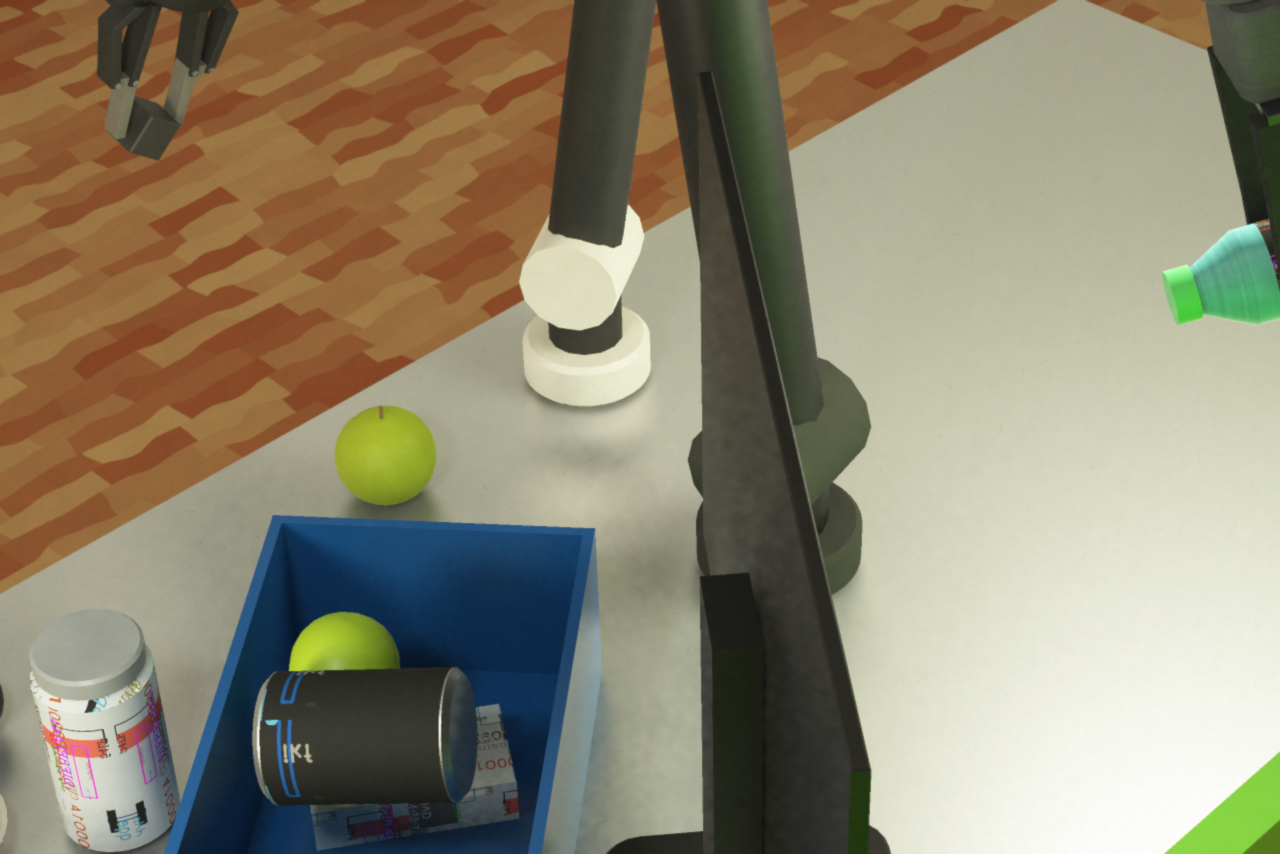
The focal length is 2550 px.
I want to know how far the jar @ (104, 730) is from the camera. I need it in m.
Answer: 1.5 m
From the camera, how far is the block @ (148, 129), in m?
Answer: 1.8 m
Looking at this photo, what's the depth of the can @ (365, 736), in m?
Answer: 1.4 m
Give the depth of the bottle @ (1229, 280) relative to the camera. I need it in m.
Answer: 1.3 m
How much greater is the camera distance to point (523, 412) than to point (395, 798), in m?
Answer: 0.5 m
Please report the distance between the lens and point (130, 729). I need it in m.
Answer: 1.5 m
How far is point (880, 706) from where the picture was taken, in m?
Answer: 1.6 m
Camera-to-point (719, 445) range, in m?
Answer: 1.4 m
